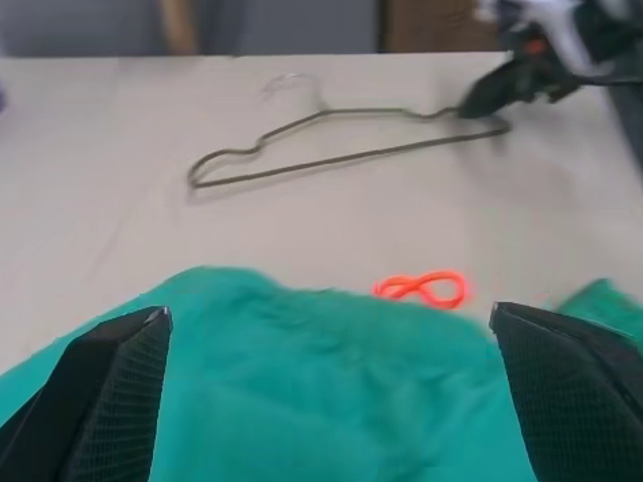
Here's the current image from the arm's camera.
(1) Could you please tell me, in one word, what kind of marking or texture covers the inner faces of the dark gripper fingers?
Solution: Ridges
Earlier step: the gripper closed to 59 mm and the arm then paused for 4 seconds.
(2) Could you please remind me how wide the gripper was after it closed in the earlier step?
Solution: The gripper was at 59 mm after it closed.
(3) Tell me which of the surface at (x=439, y=104) and the spot at (x=420, y=285) is more distant from the lens.
Solution: The surface at (x=439, y=104)
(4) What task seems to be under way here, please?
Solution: It looks like a piece of clothing or cloth is being handled, perhaps to be put on a hanger.
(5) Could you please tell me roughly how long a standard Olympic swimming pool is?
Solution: A standard Olympic swimming pool is 50 metres long.
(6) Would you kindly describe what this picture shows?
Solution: Two dark gripper fingers reach over a green cloth on a pale surface, with a wire hanger, a bright orange-red looped item and another dark gripper-like device beyond it.
